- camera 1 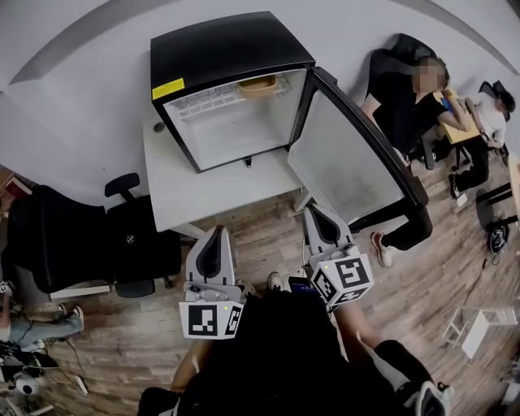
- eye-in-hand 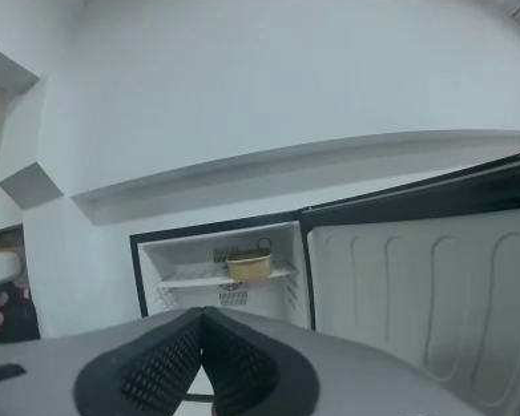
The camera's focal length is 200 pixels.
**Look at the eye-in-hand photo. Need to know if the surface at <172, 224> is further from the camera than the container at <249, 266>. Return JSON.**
{"estimate": true}

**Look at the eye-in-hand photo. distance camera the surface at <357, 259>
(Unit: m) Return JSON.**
{"estimate_m": 0.281}

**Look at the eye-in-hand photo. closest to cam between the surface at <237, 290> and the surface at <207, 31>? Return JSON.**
{"estimate": "surface at <237, 290>"}

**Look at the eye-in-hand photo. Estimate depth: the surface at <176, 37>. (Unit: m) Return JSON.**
{"estimate_m": 0.772}

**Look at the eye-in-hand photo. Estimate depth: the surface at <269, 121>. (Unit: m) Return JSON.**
{"estimate_m": 0.753}

